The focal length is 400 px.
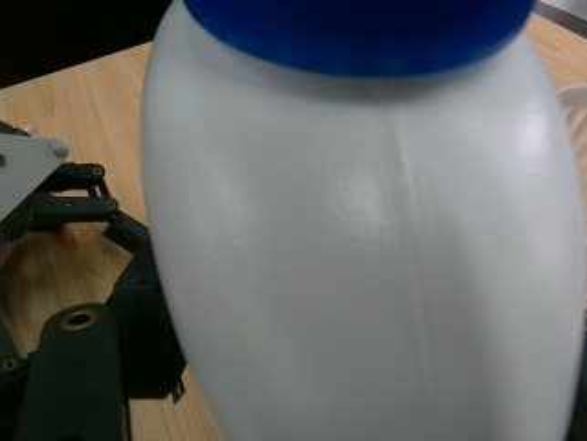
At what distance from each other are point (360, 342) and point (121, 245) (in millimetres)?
228

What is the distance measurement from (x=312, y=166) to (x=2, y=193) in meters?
0.148

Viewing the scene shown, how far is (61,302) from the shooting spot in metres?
0.246

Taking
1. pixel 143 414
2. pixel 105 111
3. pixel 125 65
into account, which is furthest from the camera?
pixel 125 65

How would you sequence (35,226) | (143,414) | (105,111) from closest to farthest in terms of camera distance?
(143,414), (35,226), (105,111)

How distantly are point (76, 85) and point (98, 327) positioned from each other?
0.393m

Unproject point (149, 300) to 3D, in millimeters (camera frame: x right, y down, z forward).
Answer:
(-27, 15, 74)

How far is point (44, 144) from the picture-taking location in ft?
0.538

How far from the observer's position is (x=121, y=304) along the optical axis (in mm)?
74

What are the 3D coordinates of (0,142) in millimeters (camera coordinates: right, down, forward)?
(-118, -31, 153)

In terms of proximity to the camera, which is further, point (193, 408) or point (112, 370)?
point (193, 408)

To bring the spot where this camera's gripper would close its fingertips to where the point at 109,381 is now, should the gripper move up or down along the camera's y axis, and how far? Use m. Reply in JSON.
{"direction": "down", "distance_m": 0.017}

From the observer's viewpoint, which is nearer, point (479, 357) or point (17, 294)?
point (479, 357)

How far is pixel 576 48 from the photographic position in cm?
41.5

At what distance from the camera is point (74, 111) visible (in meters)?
0.359

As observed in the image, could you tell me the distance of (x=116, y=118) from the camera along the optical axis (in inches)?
13.85

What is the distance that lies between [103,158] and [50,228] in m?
0.091

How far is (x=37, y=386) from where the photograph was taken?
0.181ft

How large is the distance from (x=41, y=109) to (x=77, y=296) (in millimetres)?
215

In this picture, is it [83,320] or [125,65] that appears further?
[125,65]

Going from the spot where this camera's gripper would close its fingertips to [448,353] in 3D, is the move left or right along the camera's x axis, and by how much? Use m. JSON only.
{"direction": "right", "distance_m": 0.020}

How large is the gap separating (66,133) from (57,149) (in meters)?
0.208

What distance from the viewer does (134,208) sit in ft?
0.961

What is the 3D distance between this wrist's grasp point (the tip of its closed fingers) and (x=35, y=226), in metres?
0.206

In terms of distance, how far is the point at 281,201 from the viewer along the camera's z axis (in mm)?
59

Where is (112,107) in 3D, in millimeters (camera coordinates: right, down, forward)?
(-169, -105, 361)

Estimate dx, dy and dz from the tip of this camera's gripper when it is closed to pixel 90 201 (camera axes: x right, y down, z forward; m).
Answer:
(-0.122, -0.018, 0.117)
